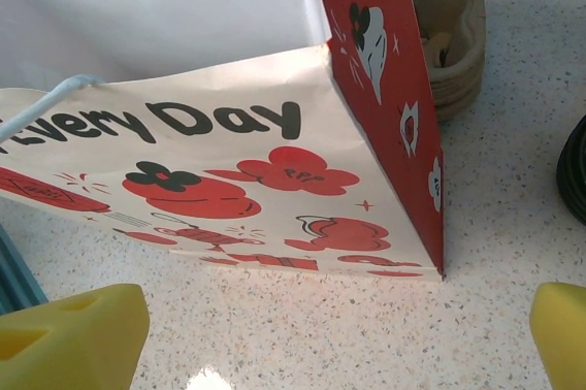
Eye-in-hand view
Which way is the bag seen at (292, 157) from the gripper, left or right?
left
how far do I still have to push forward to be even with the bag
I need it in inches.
1.6 in
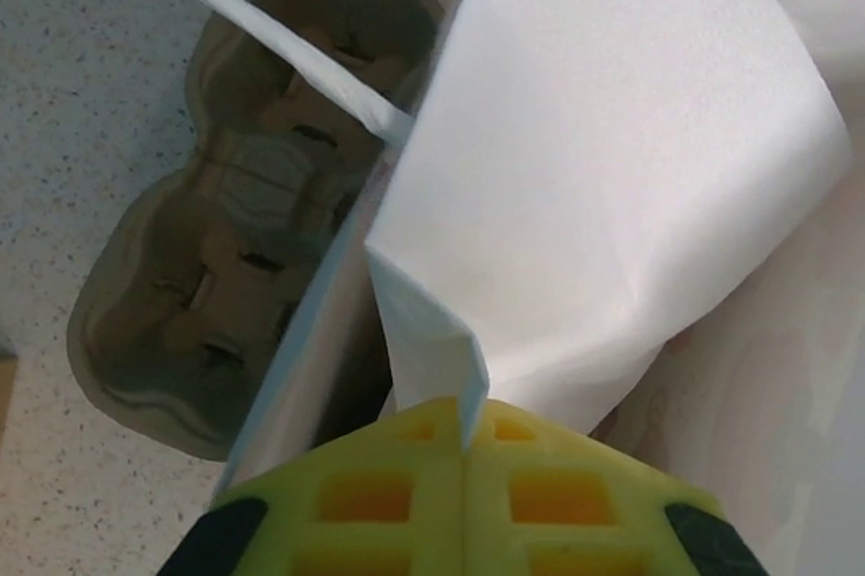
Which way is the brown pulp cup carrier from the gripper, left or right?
left
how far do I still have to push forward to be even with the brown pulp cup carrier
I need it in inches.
6.8 in
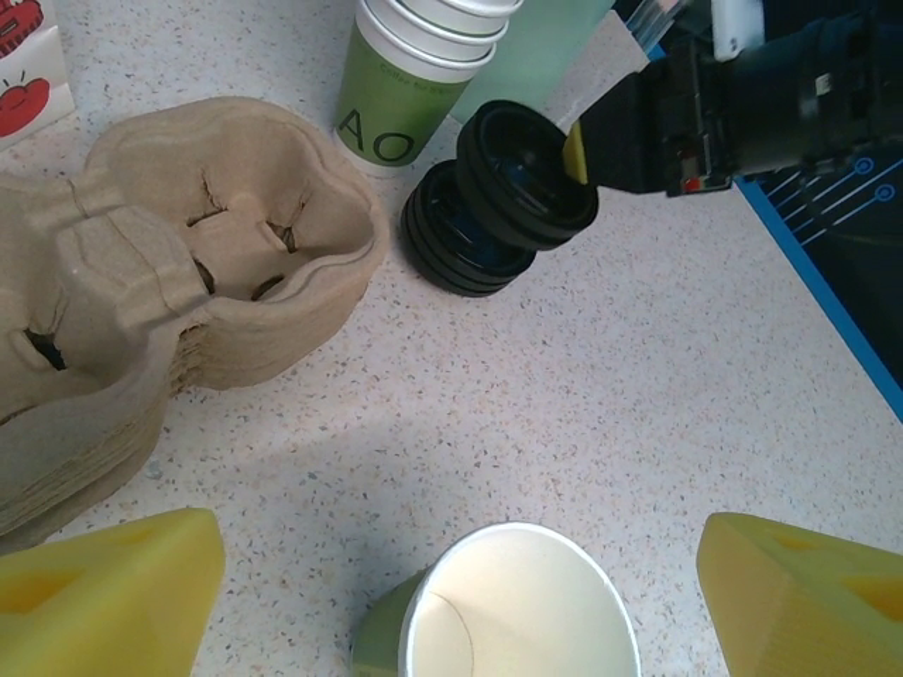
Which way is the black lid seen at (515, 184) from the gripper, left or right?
right
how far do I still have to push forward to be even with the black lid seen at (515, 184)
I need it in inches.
9.1 in
